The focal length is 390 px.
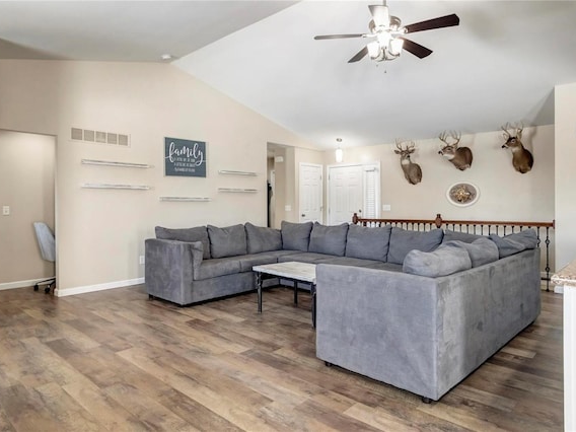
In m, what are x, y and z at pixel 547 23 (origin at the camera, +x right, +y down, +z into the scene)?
(2.66, -1.97, 3.94)

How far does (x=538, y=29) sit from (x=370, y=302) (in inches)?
143

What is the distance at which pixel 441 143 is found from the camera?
24.0ft

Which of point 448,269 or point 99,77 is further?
point 99,77

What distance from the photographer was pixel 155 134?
6055mm

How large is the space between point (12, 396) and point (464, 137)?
7.25 meters

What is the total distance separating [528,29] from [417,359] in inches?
149

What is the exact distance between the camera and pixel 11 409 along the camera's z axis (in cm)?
232

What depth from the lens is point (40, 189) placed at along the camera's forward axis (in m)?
5.95

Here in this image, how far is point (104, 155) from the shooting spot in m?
5.55

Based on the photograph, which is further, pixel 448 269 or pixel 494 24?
pixel 494 24

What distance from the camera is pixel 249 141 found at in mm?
7362

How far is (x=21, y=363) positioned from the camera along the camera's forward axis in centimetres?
298

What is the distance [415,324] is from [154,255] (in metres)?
3.59

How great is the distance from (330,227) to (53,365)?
12.9ft

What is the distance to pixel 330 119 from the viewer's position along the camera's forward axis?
7303 mm

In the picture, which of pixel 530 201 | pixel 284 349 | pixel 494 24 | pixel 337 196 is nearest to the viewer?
pixel 284 349

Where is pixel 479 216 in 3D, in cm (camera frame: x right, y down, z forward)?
(345, 1, 694)

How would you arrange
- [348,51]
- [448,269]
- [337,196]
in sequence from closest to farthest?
[448,269], [348,51], [337,196]

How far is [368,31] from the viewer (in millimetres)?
4539

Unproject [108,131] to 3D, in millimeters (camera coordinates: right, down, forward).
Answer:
(-2583, -1216, 5586)

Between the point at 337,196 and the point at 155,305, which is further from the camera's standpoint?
the point at 337,196

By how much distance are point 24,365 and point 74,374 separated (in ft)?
1.64
